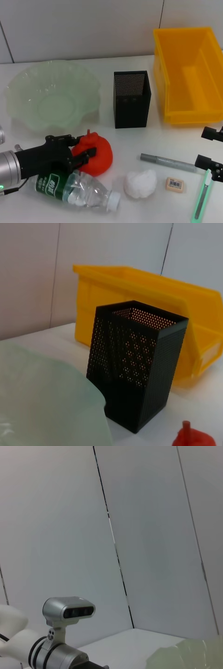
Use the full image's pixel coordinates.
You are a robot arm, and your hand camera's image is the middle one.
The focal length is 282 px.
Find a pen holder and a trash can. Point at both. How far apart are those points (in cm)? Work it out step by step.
Pen holder: at (136, 363), depth ≈ 25.4 cm
Trash can: at (170, 306), depth ≈ 33.8 cm
Difference across the image ≈ 7.3 cm
Depth difference = 33.8 - 25.4 = 8.4 cm
Straight-line distance = sqrt(difference across the image^2 + depth difference^2) = sqrt(7.3^2 + 8.4^2) = 11.1 cm
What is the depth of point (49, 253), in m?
0.441
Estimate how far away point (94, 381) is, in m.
0.288
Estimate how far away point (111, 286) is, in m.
0.379
